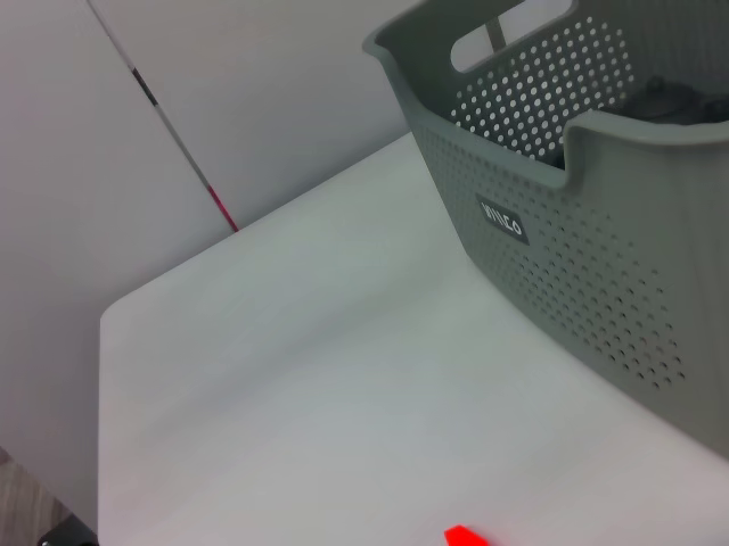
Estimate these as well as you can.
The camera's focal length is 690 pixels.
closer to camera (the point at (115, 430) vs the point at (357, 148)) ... point at (115, 430)
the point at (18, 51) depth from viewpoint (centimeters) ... 69.2
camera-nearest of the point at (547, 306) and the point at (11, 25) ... point at (547, 306)
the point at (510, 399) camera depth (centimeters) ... 43.2
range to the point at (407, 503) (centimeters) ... 40.3
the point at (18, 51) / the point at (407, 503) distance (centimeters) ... 59.0
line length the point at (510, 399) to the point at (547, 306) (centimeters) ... 6.4
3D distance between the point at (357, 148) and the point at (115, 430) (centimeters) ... 44.3
